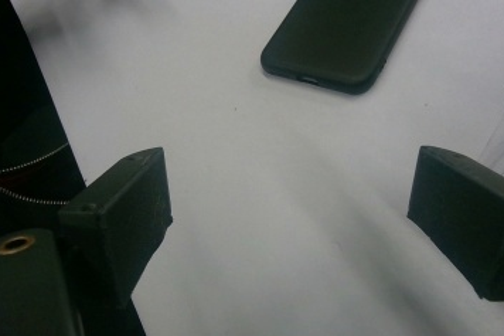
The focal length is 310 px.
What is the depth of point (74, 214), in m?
0.065
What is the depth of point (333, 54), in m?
0.183
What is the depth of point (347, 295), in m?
0.134
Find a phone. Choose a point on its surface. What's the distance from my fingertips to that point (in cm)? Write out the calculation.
Where the fingertips would meet: at (292, 187), depth: about 11.2 cm
Phone: at (327, 47), depth: about 18.7 cm
Ahead = object depth - fingertip depth = 18.7 - 11.2 = 7.5 cm
Right of the fingertips: about 2.7 cm
Down from the fingertips: about -8.1 cm
Straight-line distance = sqrt(ahead^2 + right^2 + down^2) = sqrt(7.5^2 + 2.7^2 + (-8.1)^2) = 11.4 cm
